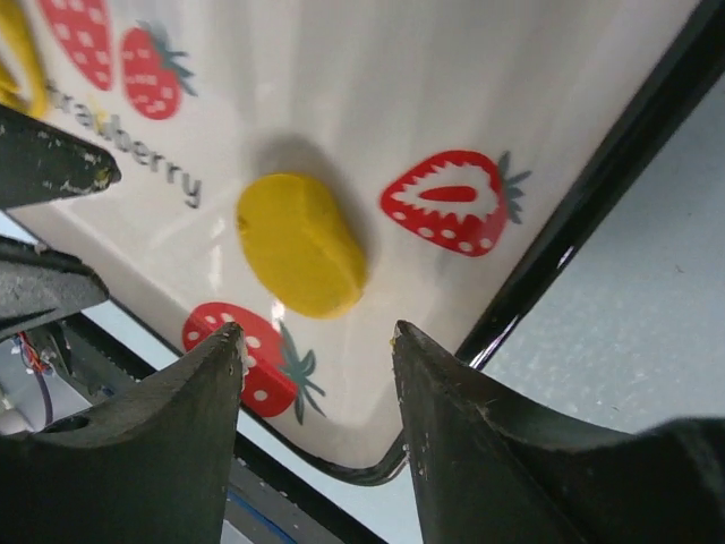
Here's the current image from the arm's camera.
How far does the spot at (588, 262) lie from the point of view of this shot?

Around 12.8 cm

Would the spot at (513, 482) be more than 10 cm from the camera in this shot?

No

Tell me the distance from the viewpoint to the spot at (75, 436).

Around 5.9 cm

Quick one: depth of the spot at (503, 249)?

Around 13.1 cm

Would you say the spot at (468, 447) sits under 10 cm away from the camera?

Yes

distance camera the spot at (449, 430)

Around 8.6 cm

